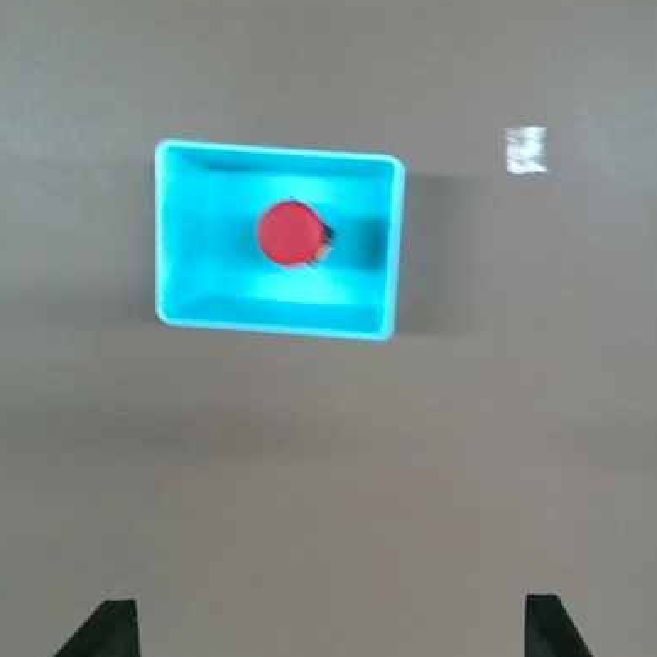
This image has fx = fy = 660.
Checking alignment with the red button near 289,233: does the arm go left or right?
Left
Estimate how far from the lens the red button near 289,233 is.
15.0 inches
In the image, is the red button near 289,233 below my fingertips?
No
